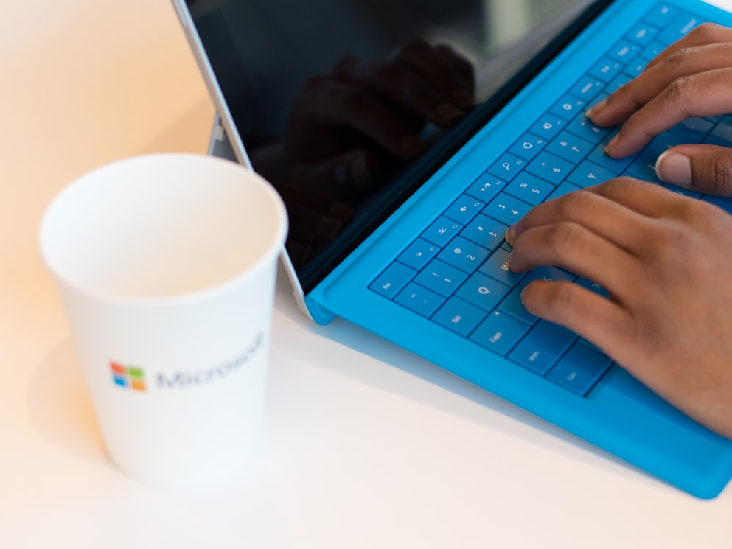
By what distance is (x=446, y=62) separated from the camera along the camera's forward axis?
80 centimetres

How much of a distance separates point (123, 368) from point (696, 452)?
31cm

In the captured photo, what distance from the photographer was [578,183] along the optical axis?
0.77 m

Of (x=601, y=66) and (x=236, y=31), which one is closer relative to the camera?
(x=236, y=31)

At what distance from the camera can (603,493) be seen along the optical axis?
61 cm

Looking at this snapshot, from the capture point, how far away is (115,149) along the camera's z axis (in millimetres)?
821

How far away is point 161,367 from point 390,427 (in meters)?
0.17

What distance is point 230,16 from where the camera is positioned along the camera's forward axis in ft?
2.23

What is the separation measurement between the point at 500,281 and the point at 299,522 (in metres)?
0.20

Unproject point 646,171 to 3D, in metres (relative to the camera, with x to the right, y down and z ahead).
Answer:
(0.20, -0.07, 0.78)

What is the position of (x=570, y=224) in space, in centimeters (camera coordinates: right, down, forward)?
(12, -3, 67)

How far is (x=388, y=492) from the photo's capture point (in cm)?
62

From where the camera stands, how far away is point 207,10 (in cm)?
67

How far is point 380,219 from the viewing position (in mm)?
743

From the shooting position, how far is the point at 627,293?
648mm

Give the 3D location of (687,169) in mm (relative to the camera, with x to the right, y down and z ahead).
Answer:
(220, -72, 755)

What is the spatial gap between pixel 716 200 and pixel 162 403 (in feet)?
1.36

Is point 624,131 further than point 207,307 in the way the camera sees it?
Yes

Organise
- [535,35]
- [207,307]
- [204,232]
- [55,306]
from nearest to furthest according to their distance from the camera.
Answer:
[207,307]
[204,232]
[55,306]
[535,35]

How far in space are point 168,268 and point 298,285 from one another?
0.34 feet

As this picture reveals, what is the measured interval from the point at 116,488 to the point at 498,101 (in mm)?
402

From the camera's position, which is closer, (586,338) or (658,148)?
(586,338)

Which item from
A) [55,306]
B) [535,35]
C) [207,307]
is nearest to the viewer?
[207,307]
